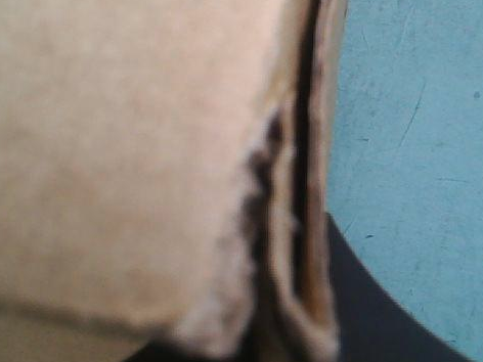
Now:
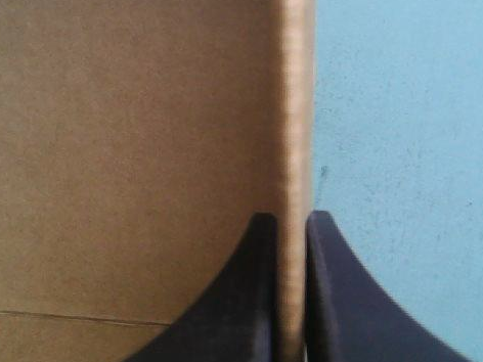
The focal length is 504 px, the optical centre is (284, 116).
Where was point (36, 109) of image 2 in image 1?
out of view
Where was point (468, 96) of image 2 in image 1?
out of view
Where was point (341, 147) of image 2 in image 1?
out of view
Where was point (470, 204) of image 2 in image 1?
out of view
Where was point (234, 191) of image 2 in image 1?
out of view
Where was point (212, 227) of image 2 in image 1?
out of view
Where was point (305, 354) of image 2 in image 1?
on the gripper
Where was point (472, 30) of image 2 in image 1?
out of view
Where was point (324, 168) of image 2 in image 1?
out of view
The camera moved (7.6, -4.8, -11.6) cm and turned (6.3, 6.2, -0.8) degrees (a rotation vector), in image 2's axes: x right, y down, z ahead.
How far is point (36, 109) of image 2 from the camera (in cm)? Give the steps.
In image 1: out of view, so can't triangulate
Depth by eye: about 16.5 cm
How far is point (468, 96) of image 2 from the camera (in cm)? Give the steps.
In image 1: out of view, so can't triangulate
Depth by eye: about 49.0 cm
